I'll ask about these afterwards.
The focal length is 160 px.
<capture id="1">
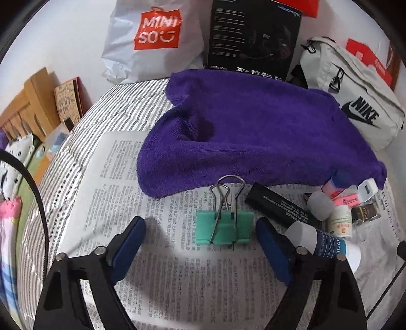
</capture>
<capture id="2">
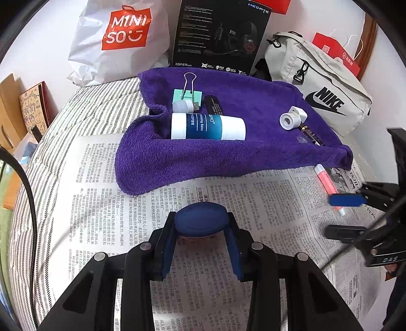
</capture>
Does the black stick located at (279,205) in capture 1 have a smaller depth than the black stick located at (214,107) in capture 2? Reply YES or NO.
YES
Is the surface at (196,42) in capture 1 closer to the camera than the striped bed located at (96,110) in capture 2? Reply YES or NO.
NO
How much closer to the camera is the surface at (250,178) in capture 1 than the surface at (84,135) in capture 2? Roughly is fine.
0.03 m
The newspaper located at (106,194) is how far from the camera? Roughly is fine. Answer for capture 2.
around 0.12 m
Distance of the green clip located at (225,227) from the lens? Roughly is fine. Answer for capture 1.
around 0.10 m
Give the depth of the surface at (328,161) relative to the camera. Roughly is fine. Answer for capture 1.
around 0.12 m
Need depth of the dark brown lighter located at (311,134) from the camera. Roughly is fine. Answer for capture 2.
around 0.23 m
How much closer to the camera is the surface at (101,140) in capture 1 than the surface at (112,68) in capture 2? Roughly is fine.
0.05 m
